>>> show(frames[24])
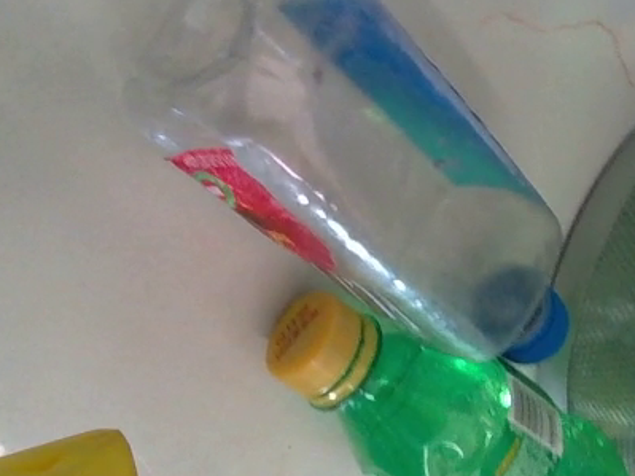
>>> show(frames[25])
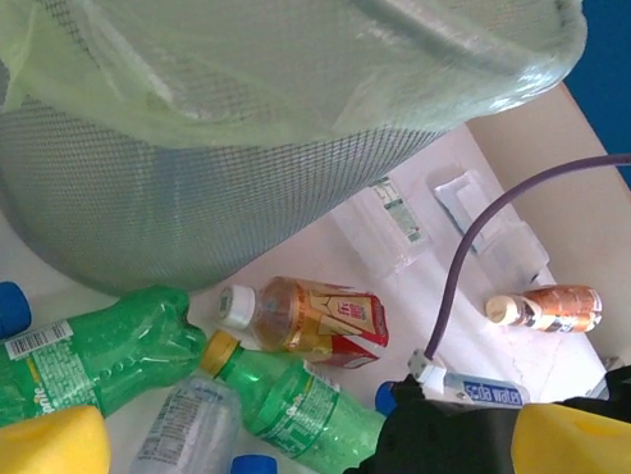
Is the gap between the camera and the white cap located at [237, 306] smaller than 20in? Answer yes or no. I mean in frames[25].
yes
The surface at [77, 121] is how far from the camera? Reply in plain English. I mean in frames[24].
Approximately 5.9in.
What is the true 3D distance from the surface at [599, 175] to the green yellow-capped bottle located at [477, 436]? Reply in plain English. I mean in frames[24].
Roughly 5.5in.
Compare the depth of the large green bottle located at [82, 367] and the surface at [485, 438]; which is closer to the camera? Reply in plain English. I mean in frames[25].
The surface at [485, 438] is closest.
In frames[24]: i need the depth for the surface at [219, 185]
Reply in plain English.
Estimated at 5.9in.
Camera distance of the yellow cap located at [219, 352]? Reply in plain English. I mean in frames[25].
Looks like 12.9in.
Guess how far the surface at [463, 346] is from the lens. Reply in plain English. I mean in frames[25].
Approximately 21.2in.
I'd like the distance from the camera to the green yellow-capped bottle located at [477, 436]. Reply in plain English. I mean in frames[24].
That's 7.4in.
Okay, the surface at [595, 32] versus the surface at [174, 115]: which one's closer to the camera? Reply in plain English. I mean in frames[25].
I'd say the surface at [174, 115].
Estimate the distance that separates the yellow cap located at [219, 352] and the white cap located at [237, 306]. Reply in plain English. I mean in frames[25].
Just about 1.4in.
